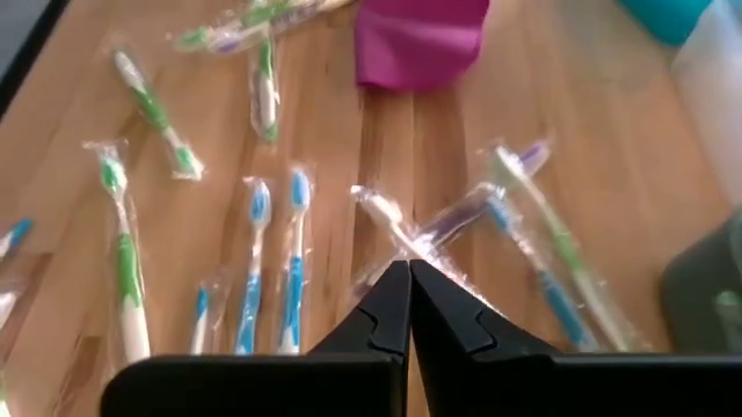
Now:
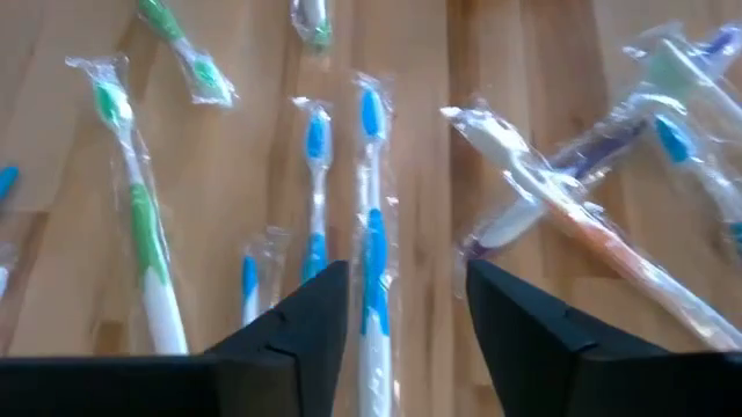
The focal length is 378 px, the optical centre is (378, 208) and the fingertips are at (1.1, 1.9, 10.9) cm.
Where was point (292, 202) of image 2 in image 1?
[238, 250]
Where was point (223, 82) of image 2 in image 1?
[196, 163]
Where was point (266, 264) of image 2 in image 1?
[215, 294]
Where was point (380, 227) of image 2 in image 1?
[300, 270]
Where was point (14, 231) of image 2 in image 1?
[24, 266]
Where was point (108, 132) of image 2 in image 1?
[106, 195]
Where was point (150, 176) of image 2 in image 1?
[135, 229]
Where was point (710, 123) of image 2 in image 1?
[522, 205]
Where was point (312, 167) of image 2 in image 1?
[254, 226]
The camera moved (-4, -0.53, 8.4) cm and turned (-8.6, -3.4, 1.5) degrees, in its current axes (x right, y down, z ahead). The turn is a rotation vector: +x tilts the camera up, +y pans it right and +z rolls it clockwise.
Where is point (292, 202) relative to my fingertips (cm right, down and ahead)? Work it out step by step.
Same point in image 1: (238, 250)
Lens distortion: small
Without the rotation = (238, 250) rotated by (8.6, 3.4, -1.5) degrees = (264, 196)
Disparity in x = 264 - 292 = -28 px
Pixels from centre = 264 - 378 = -114 px
Depth = (focal length * move right - pixels from centre * move ahead) / disparity = (378 * (-4) - (-114) * 8.4) / (-28) = (-1512 - (-957.6)) / (-28) = -554.4 / (-28) = 19.8 cm
Right of the camera = (x - centre x) * depth / focal length = (292 - 378) * 19.8 / 378 = -4.5 cm
Down from the camera = (y - centre y) * depth / focal length = (202 - 208) * 19.8 / 378 = -0.3 cm
Offset = (right, down, depth) - fingertips = (-4.5, -0.3, 19.8) - (1.1, 1.9, 10.9) = (-5.6, -2.2, 8.9) cm
Is that point where the fingertips would close? no
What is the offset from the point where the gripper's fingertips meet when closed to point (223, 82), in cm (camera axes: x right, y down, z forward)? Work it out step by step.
Same point in image 1: (196, 163)
Lens distortion: small
Without the rotation = (196, 163) rotated by (8.6, 3.4, -1.5) degrees = (216, 111)
Disparity in y = 111 - 82 = 29 px
Pixels from centre = 111 - 208 = -97 px
Depth = (focal length * move down - pixels from centre * move ahead) / disparity = (378 * (-0.53) - (-97) * 8.4) / 29 = (-200.34 - (-814.8)) / 29 = 614.46 / 29 = 21.2 cm
Right of the camera = (x - centre x) * depth / focal length = (223 - 378) * 21.2 / 378 = -8.7 cm
Down from the camera = (y - centre y) * depth / focal length = (82 - 208) * 21.2 / 378 = -7.1 cm
Offset = (right, down, depth) - fingertips = (-8.7, -7.1, 21.2) - (1.1, 1.9, 10.9) = (-9.8, -9.0, 10.3) cm
Is that point where the fingertips would close? no
